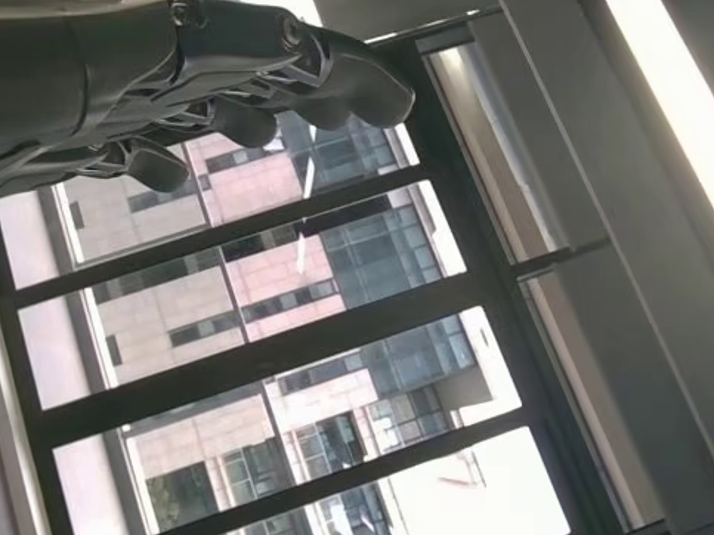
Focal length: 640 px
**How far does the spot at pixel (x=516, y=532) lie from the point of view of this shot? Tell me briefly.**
Close to 207 cm.

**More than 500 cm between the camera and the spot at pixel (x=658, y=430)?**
no

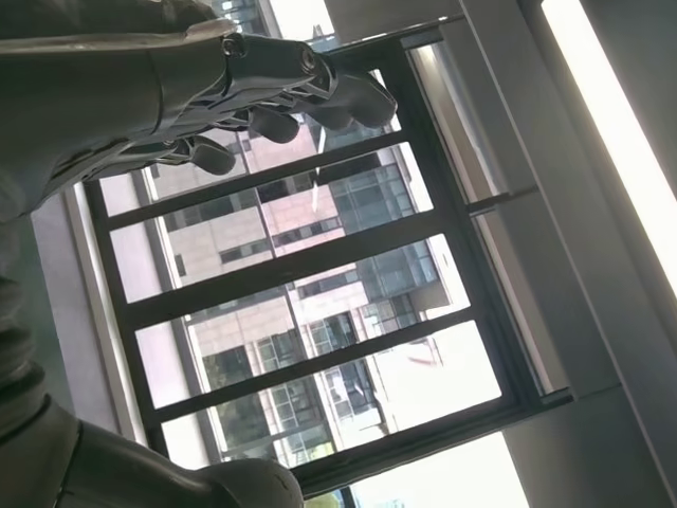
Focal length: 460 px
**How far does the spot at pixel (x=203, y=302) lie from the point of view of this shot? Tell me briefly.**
Close to 200 cm.

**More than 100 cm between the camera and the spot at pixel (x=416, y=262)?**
yes

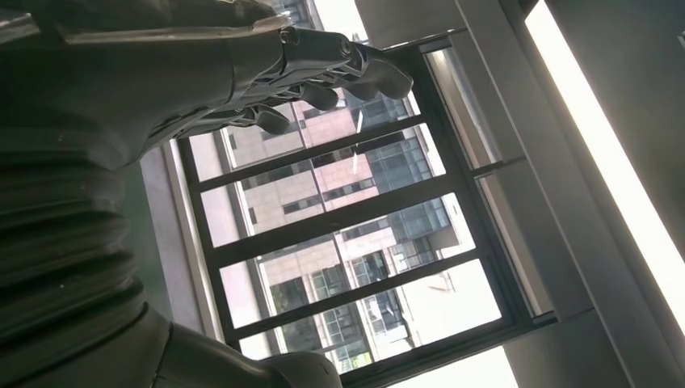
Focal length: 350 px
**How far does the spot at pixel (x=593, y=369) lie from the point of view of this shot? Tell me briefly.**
Close to 191 cm.

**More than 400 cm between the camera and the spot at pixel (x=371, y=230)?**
no

